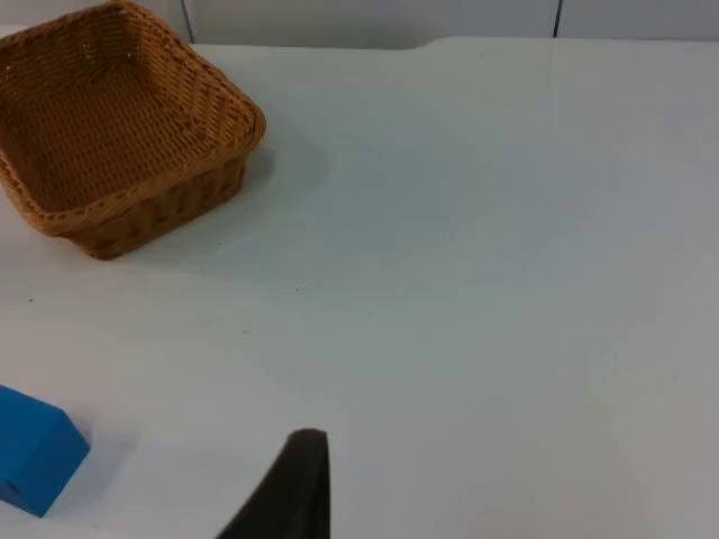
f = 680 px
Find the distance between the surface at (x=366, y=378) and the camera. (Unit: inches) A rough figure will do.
18 inches.

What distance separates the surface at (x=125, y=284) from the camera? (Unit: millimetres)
529 millimetres.

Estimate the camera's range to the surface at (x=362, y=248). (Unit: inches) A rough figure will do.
21 inches.

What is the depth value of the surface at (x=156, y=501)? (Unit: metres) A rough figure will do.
0.41 metres.

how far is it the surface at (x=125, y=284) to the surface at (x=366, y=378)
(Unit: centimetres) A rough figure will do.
21 centimetres.

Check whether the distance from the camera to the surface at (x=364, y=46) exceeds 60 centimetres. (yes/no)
Yes.

